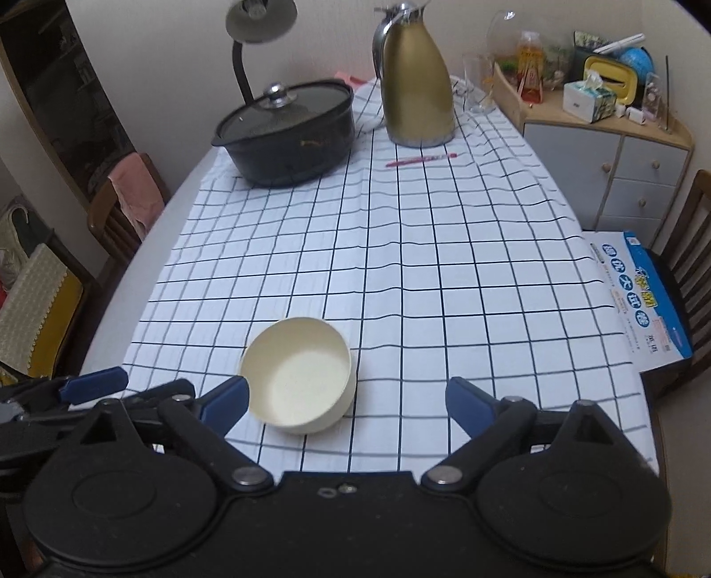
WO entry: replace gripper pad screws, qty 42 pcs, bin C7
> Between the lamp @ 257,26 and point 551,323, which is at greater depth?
The lamp @ 257,26.
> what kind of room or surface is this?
A cloth-covered table in a home-like room
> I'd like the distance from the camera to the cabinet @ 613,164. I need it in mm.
About 582 mm.
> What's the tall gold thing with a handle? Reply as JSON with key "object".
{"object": "jug"}
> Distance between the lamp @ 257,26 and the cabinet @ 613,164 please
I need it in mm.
About 877 mm.
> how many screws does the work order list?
The work order lists 42 pcs.
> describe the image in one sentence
Black robot grippers with blue pads reach over a table with a checked cloth, holding a cream bowl, a lidded black pot and a gold jug, with chairs and a small cabinet around it.
